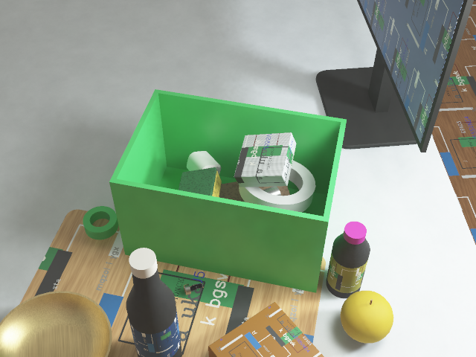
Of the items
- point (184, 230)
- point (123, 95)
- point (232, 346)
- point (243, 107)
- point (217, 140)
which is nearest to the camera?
point (232, 346)

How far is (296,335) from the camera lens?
868 millimetres

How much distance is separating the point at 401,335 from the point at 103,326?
1.370 ft

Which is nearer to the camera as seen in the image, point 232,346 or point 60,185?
point 232,346

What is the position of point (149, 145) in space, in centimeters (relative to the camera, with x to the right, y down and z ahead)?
(-13.8, -5.2, 100.2)

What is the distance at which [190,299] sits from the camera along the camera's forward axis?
0.947 meters

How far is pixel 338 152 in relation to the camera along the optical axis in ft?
2.997

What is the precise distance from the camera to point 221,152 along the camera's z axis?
3.488 feet

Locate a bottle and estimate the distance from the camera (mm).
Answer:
[348,260], 880 mm

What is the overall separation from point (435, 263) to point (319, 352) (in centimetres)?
26.1

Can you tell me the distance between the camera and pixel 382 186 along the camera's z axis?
3.600ft

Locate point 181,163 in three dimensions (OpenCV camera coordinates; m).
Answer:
(-0.097, -0.025, 1.108)

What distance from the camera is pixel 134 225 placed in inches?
36.84

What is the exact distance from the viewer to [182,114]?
1.020 meters

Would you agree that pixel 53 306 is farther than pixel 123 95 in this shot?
No

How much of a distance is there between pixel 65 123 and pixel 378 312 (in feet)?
2.212

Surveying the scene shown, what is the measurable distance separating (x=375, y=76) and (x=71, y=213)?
59.6 cm

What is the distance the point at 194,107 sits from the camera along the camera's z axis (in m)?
1.003
